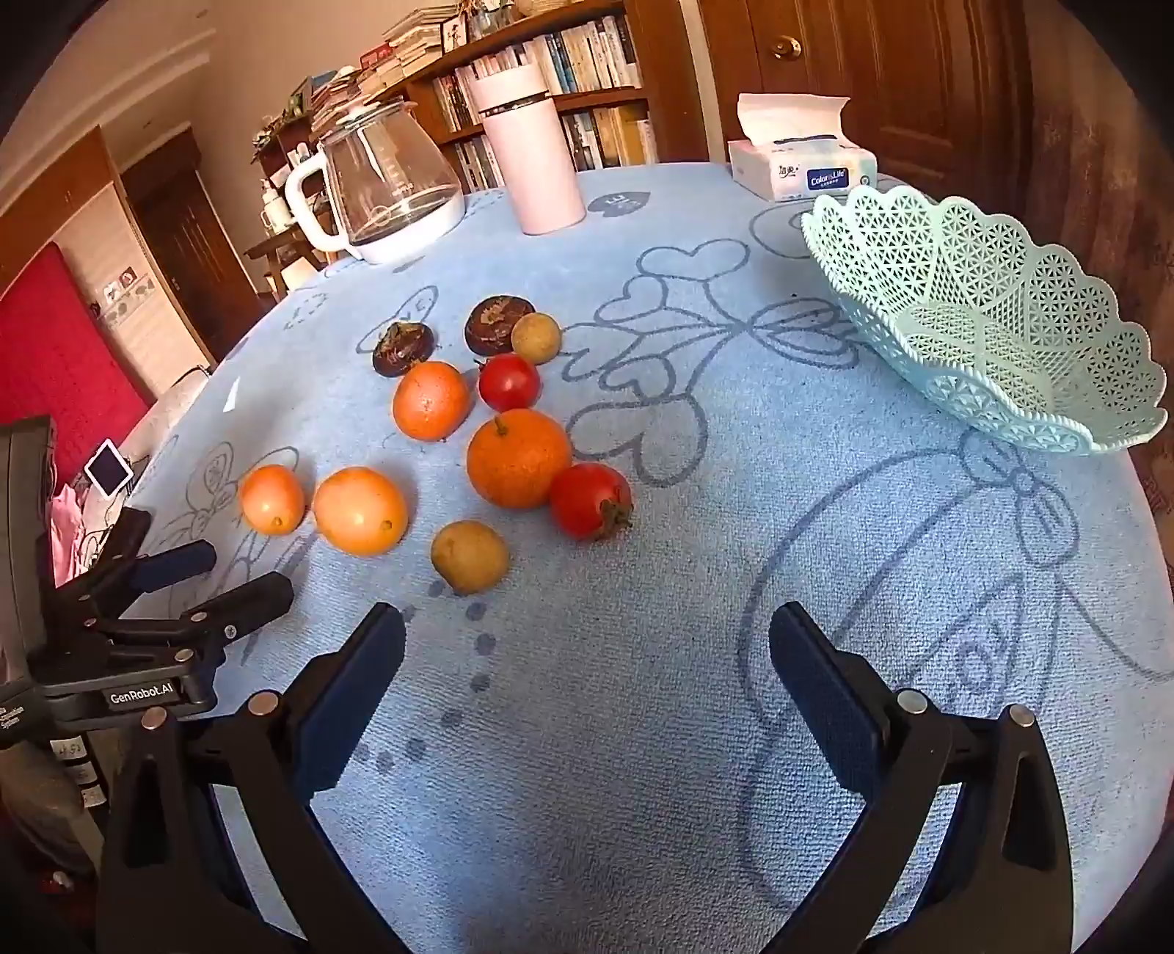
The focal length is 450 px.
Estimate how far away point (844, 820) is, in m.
0.079
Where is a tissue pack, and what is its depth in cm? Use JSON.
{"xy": [797, 153], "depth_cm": 28.6}
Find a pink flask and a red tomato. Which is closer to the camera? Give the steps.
Pink flask: at (519, 117), depth ≈ 27.8 cm
Red tomato: at (588, 494), depth ≈ 14.7 cm
Comparison: 14.7 < 27.8
Answer: red tomato
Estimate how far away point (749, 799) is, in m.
0.092
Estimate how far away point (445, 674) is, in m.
0.137
